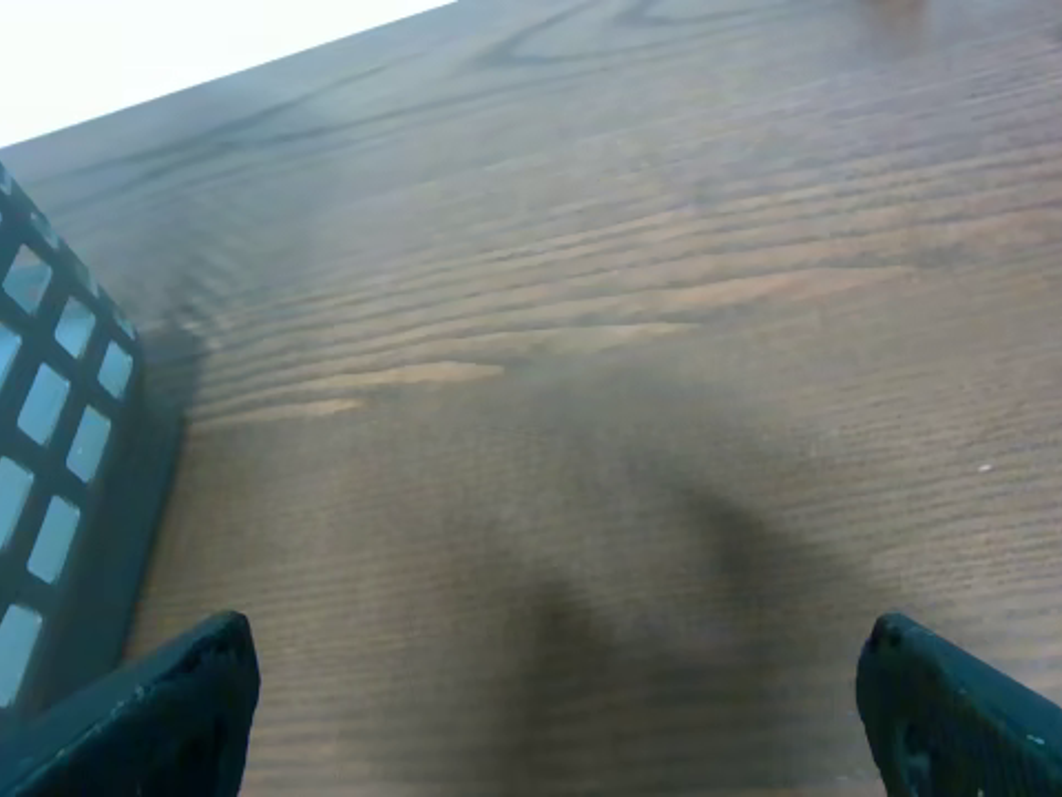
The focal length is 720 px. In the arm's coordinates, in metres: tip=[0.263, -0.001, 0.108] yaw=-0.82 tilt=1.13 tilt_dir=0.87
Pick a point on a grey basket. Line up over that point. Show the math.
Grey basket: pixel (7, 439)
Where the gripper would land: below the picture
Error right in the picture ≈ -0.170 m
Error up in the picture ≈ 0.086 m
Picture right, in the arm's axes = (cos(yaw), sin(yaw)) = (cos(-0.82), sin(-0.82)) = (0.682, -0.731)
Picture up, in the arm's axes = (-sin(yaw), cos(yaw)) = (0.731, 0.682)
Move = error right × picture right + error up × picture up = -0.170 × (0.682, -0.731) + 0.086 × (0.731, 0.682) = (-0.053, 0.183) m
New position = tip + move = (0.263, -0.001) + (-0.053, 0.183) = (0.210, 0.182) m
Distance to move = √((-0.053)² + 0.183²) = 0.191 m
Already lined up (within 0.02 m)? 0.191 ≥ 0.02, so no
